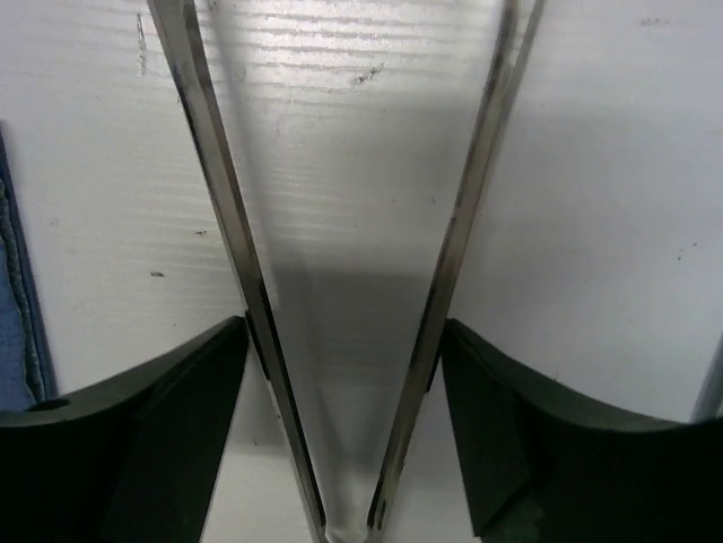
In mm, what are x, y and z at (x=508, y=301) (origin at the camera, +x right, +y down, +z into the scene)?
(49, 8, 147)

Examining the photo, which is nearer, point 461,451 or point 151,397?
point 151,397

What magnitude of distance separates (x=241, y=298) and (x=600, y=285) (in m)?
0.119

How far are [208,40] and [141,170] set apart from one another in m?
0.043

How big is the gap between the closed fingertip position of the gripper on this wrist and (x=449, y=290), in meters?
0.037

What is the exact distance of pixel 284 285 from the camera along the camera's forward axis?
146mm

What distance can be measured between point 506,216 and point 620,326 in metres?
0.058

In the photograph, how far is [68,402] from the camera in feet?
0.258

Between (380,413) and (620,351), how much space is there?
8.8 cm

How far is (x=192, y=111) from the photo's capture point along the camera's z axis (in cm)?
12.7

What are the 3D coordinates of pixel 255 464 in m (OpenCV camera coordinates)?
(-0.042, 0.073, 0.173)

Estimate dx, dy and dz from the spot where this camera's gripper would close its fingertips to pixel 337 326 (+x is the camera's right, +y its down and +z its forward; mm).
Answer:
(-2, 0, 1)

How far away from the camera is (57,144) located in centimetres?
13.1

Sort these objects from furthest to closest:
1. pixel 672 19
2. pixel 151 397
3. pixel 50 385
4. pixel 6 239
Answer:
pixel 50 385, pixel 6 239, pixel 672 19, pixel 151 397

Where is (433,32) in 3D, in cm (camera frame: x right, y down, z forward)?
(1.9, -6.6, 11.8)

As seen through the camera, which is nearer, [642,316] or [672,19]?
[672,19]

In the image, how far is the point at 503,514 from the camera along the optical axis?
0.287 feet

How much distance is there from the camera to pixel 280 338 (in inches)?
6.02

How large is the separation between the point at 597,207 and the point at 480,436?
0.263 feet

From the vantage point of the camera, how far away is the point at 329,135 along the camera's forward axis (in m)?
0.129

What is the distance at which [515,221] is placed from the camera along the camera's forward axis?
0.137 m

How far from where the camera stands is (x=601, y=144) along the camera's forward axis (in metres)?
0.129

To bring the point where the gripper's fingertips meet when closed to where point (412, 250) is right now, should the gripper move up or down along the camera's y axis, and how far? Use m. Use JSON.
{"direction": "up", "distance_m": 0.025}

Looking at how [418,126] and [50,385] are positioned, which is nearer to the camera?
[418,126]

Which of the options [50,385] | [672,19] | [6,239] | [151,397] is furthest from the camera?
[50,385]

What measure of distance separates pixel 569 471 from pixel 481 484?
0.048 meters

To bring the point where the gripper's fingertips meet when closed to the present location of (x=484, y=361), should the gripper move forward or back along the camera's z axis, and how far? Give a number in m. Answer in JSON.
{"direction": "back", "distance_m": 0.045}
